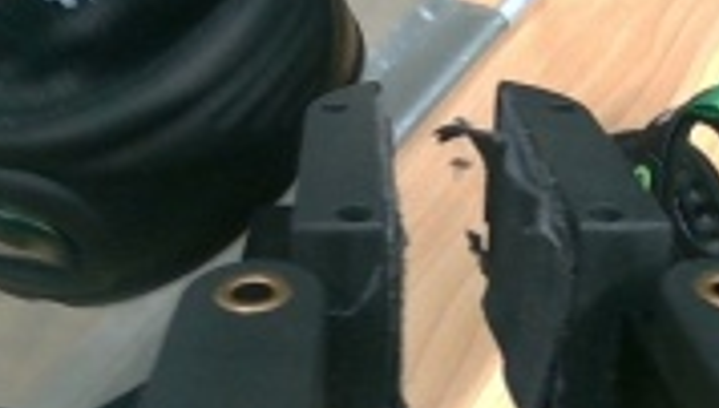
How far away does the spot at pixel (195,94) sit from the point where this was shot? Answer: 11.8 centimetres.
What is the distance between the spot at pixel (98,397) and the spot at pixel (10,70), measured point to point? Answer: 22.7 centimetres.
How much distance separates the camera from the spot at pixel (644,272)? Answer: 8.5 centimetres.
